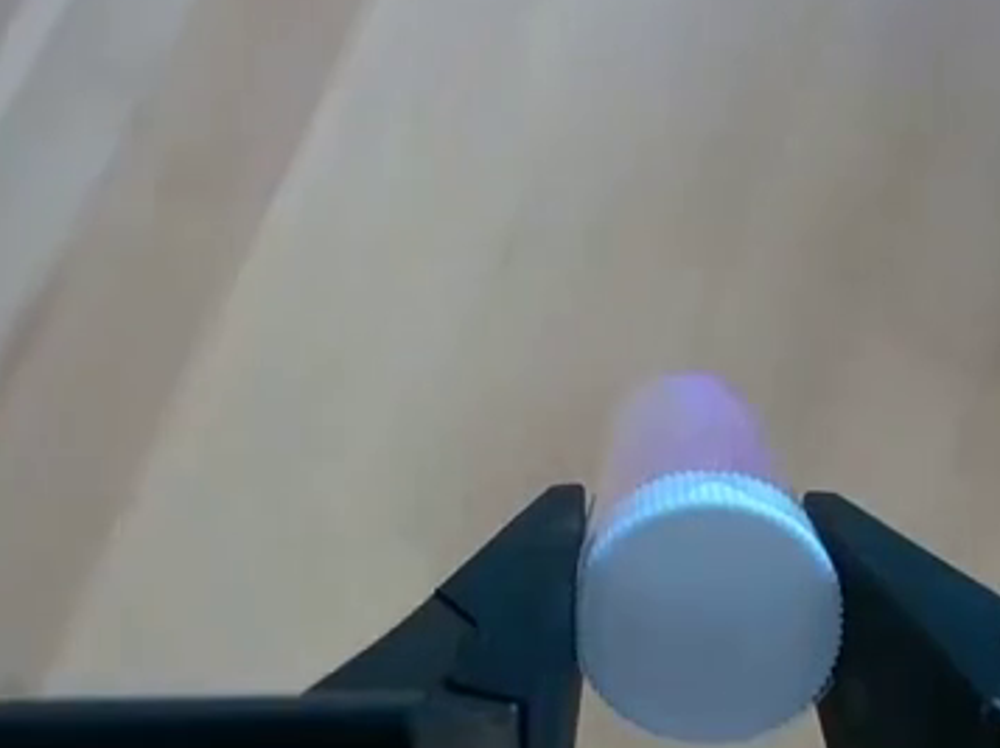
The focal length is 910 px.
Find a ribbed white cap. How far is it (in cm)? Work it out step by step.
Location: (710, 606)
Endpoints: (708, 472), (708, 740)
Apparent span = 740 − 472 = 268 px
Physical span ≈ 2.7 cm
Distance from the camera = focal length × physical span / apparent span = 910 × 2.7 / 268 = 9.2 cm
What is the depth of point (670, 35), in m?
0.301
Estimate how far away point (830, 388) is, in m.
0.301
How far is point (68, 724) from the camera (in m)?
0.035
